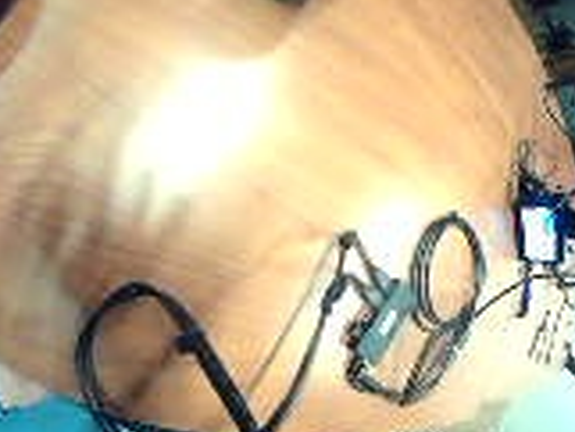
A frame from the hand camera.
Query: How far into the scene is point (x=180, y=69), counting from the camera?
(A) 3.6 inches
(B) 7.8 inches
(C) 2.4 inches
(D) 5.3 inches
Result: B
Query: How far into the scene is point (x=176, y=415), counting from the camera?
(A) 15.3 inches
(B) 3.3 inches
(C) 1.6 inches
(D) 7.1 inches
Result: D
Query: How far into the scene is point (x=405, y=312), counting from the camera?
(A) 3.3 inches
(B) 10.1 inches
(C) 5.7 inches
(D) 17.9 inches
Result: B
Query: How far into the scene is point (x=391, y=405), counting from the camera?
(A) 7.0 inches
(B) 10.8 inches
(C) 16.6 inches
(D) 4.6 inches
Result: B
Query: How far into the scene is point (x=451, y=401), counting from the camera?
(A) 13.0 inches
(B) 6.3 inches
(C) 1.4 inches
(D) 3.0 inches
Result: A
